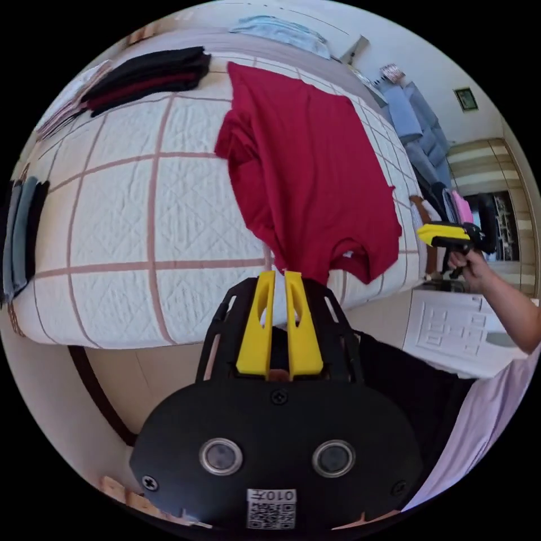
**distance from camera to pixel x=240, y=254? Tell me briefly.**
It's 36.7 cm away.

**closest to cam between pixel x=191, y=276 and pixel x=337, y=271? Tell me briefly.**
Pretty sure it's pixel x=191, y=276.

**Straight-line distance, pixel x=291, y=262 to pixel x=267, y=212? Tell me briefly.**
Around 13.8 cm, point to point.

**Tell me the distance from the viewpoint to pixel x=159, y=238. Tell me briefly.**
Close to 28.8 cm.

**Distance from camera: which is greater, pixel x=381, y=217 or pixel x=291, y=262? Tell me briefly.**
Pixel x=381, y=217, I'd say.

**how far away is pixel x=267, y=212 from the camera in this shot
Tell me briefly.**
36.8 cm or so.

